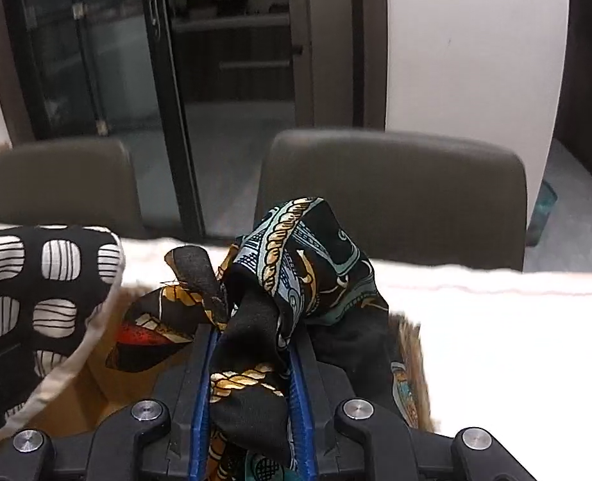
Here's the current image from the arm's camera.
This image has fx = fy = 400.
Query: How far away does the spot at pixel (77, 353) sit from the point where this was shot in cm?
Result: 14.3
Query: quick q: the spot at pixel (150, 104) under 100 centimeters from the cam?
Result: no
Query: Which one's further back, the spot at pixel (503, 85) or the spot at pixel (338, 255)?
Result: spot at pixel (503, 85)
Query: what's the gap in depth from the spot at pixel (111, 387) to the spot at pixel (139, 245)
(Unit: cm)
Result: 23.8
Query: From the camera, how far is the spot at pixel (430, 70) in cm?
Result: 105.7
